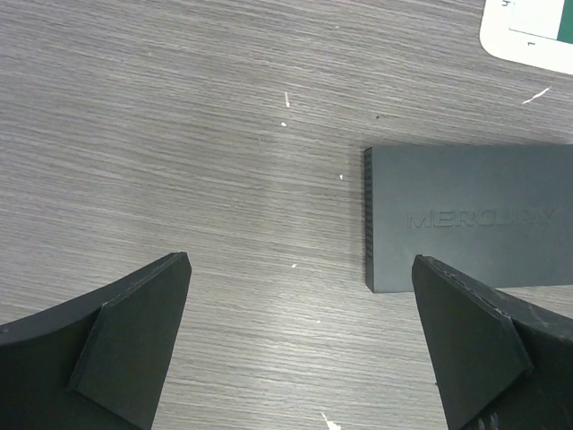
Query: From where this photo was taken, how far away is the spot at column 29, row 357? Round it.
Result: 3 inches
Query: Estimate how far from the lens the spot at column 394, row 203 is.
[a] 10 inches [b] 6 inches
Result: [a] 10 inches
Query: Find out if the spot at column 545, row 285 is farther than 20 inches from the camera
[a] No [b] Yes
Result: [a] No
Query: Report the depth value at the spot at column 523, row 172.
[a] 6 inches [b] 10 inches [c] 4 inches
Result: [b] 10 inches
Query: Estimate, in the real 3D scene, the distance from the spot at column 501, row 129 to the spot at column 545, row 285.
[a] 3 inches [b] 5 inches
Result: [b] 5 inches
